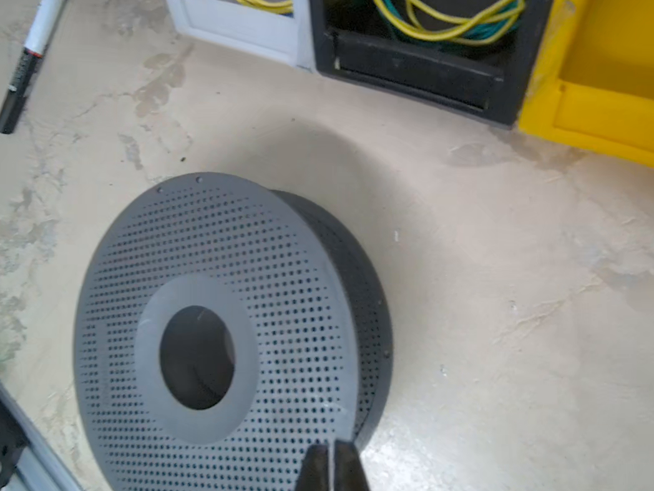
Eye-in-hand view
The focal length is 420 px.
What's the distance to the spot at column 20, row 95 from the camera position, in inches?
16.1

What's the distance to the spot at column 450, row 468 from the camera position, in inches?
9.8

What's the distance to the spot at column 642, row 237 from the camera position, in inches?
8.5

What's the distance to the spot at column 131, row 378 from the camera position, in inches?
10.3

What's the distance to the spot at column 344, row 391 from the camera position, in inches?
8.1

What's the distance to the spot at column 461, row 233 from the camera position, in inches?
9.9

